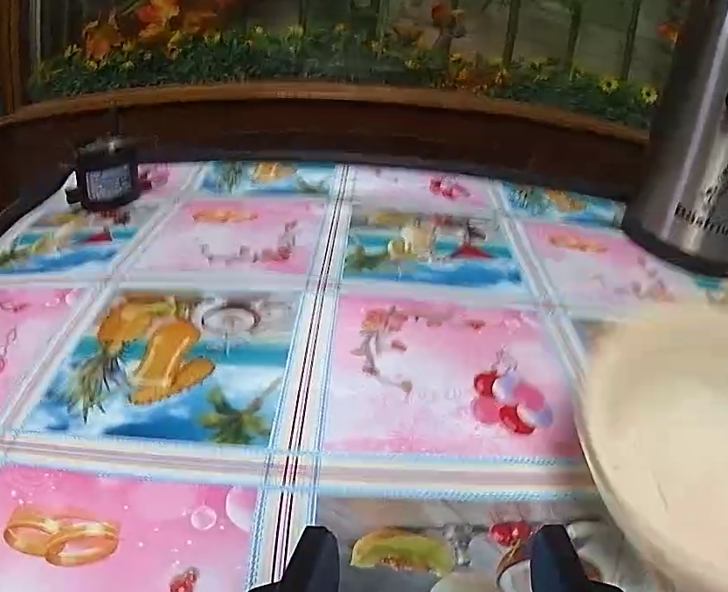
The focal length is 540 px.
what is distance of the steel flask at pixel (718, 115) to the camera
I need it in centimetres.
36.3
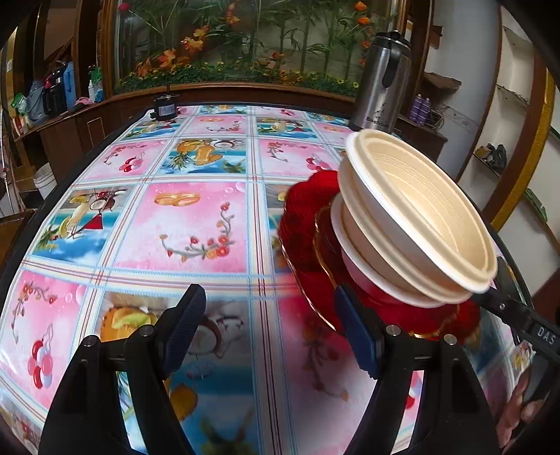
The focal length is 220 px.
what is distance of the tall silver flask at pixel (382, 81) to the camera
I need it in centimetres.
36.4
